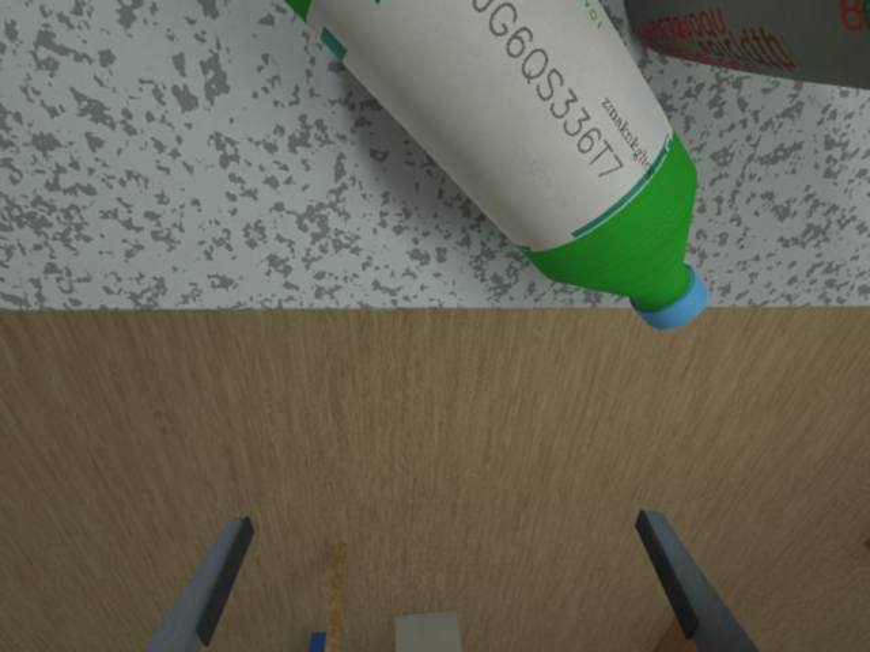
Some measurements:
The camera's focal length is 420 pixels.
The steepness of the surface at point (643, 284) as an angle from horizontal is 36 deg.
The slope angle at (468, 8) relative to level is 5 deg.
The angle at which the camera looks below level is 59 deg.
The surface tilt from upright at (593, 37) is 53 deg.
